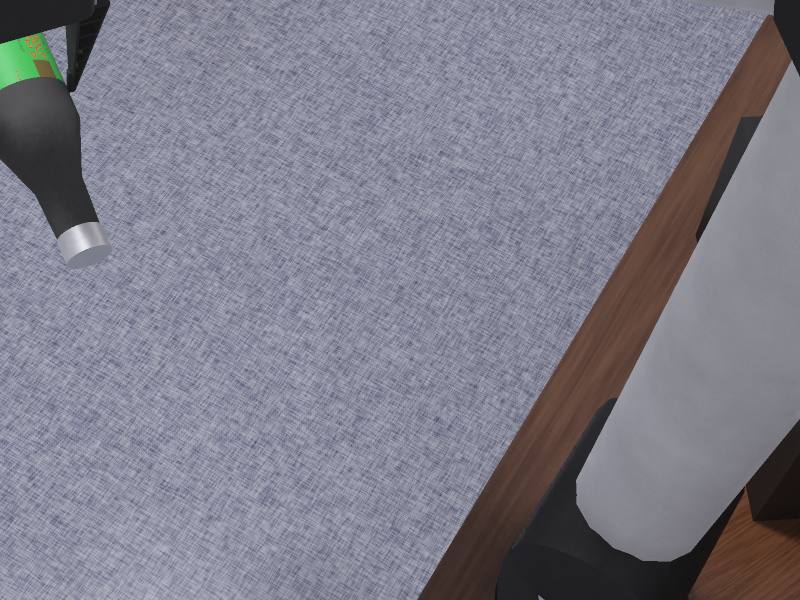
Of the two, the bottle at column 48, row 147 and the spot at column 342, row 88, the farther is the spot at column 342, row 88.
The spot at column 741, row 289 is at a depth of 577mm.
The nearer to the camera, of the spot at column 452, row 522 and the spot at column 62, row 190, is the spot at column 62, row 190.
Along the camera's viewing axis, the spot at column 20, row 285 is 2066mm out.
